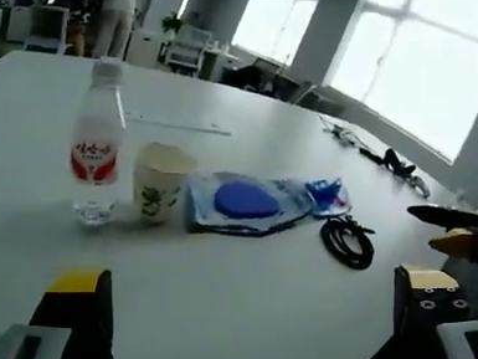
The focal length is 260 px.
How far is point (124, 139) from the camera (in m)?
0.444
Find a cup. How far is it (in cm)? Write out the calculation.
Pixel: (163, 165)
Endpoints: (134, 170), (180, 193)
Apparent size = sqrt((180 - 134)^2 + (193 - 170)^2) = 51 px
Actual size ≈ 5.7 cm
Depth = focal length * actual size / apparent size = 260 * 5.7 / 51 = 29.1 cm
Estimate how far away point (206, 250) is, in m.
0.294
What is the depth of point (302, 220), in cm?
43.3
